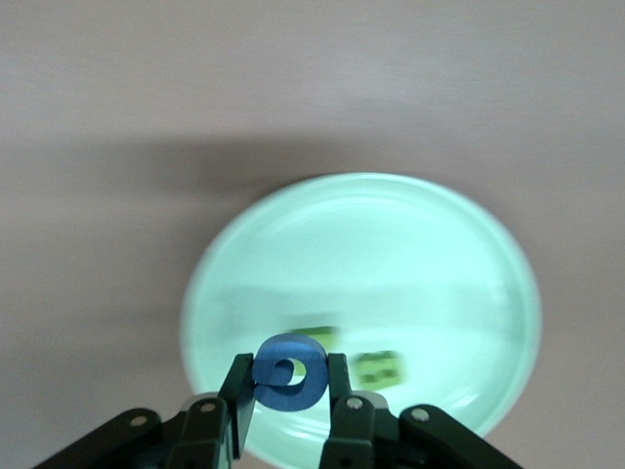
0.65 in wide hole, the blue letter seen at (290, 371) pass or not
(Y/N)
N.
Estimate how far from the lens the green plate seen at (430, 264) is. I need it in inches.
The camera is 9 in from the green plate seen at (430, 264).
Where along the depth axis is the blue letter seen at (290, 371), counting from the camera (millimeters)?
Around 148 mm.
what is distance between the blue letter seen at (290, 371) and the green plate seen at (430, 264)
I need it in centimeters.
Somewhere around 12 cm.
